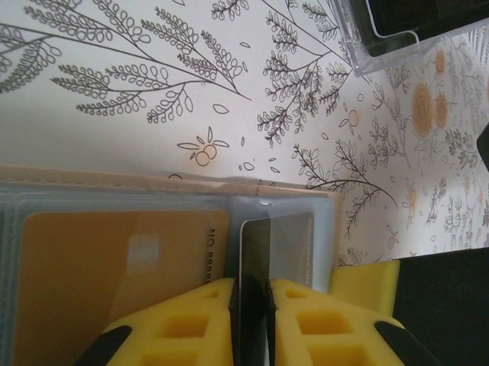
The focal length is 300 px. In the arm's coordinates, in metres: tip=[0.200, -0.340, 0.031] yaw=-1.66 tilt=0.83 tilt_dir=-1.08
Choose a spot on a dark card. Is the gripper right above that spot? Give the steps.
Dark card: at (256, 247)
Spot straight below the gripper: (252, 291)
Gap right in the picture ≈ 0.004 m
Gap up in the picture ≈ 0.012 m
Picture right, in the arm's axes = (cos(yaw), sin(yaw)) = (cos(-1.66), sin(-1.66)) = (-0.089, -0.996)
Picture up, in the arm's axes = (-sin(yaw), cos(yaw)) = (0.996, -0.089)
Move = gap right × picture right + gap up × picture up = 0.004 × (-0.089, -0.996) + 0.012 × (0.996, -0.089) = (0.012, -0.005) m
Goal = tip + move = (0.200, -0.340) + (0.012, -0.005) = (0.212, -0.345) m
Distance to move = √(0.012² + (-0.005)²) = 0.013 m
Lined up (within 0.02 m)? 0.013 < 0.02, so yes
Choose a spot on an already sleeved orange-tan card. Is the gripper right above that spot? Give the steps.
Already sleeved orange-tan card: at (115, 275)
Spot straight below the gripper: (252, 291)
Gap right in the picture ≈ -0.039 m
Gap up in the picture ≈ 0.014 m
Picture right, in the arm's axes = (cos(yaw), sin(yaw)) = (cos(-1.66), sin(-1.66)) = (-0.089, -0.996)
Picture up, in the arm's axes = (-sin(yaw), cos(yaw)) = (0.996, -0.089)
Move = gap right × picture right + gap up × picture up = -0.039 × (-0.089, -0.996) + 0.014 × (0.996, -0.089) = (0.017, 0.038) m
Goal = tip + move = (0.200, -0.340) + (0.017, 0.038) = (0.217, -0.302) m
Distance to move = √(0.017² + 0.038²) = 0.042 m
Lined up (within 0.02 m)? 0.042 ≥ 0.02, so no
